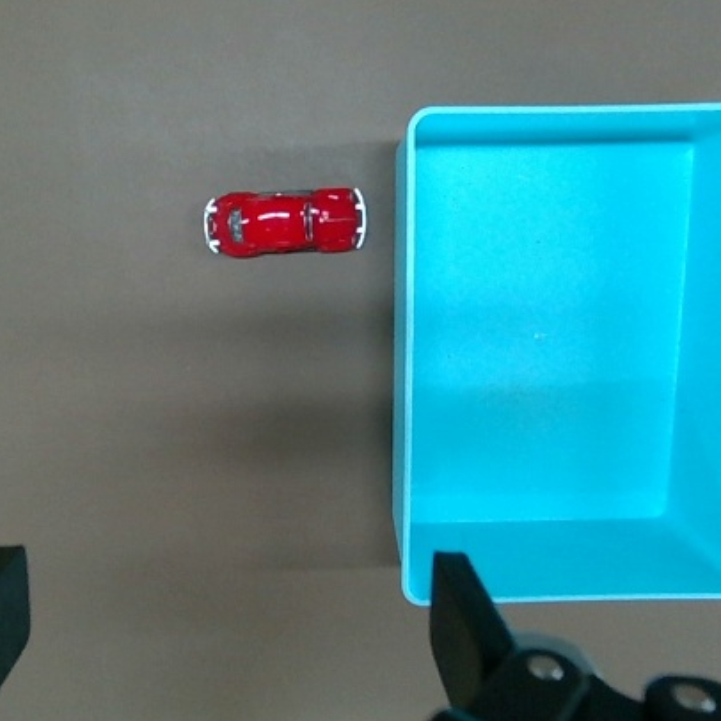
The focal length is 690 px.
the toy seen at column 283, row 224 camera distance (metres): 0.48
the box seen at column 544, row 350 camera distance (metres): 0.53
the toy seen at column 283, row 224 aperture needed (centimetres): 4
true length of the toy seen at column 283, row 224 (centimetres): 12
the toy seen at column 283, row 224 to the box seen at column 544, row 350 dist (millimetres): 226
